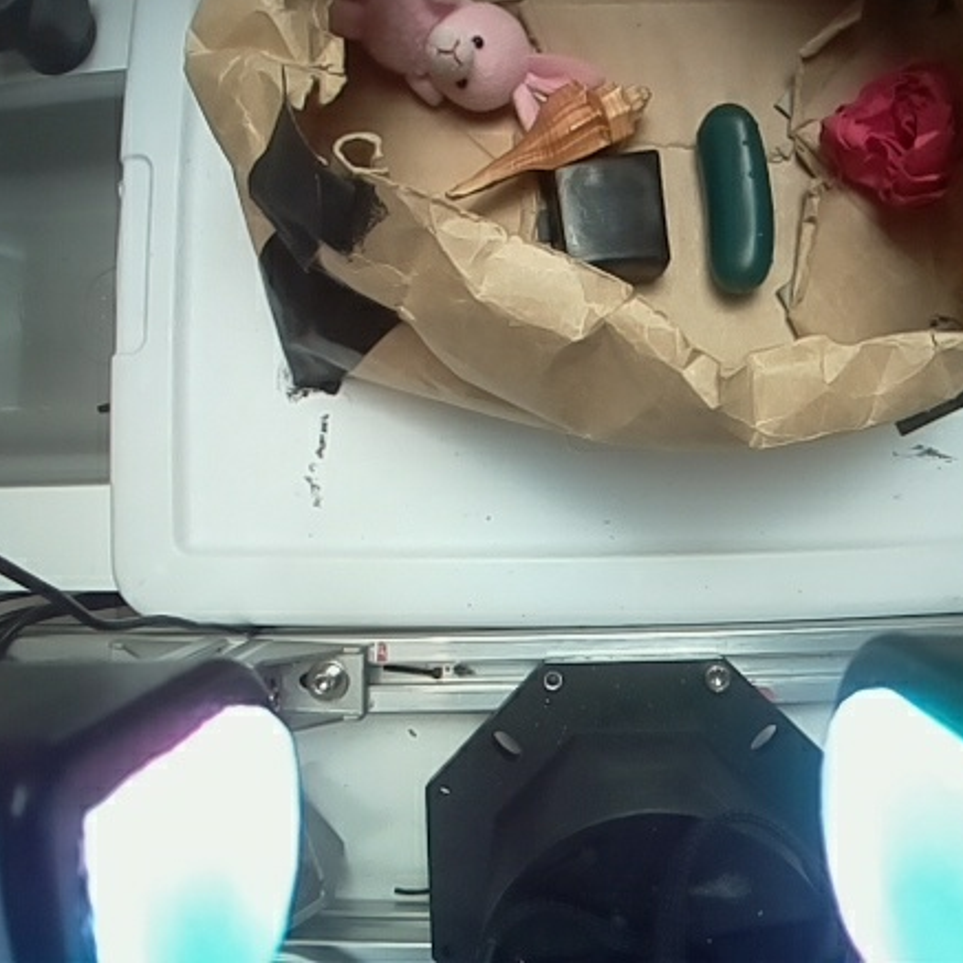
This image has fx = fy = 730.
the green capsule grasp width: 2.5 cm.
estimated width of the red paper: 4.8 cm.
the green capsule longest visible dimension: 7.6 cm.
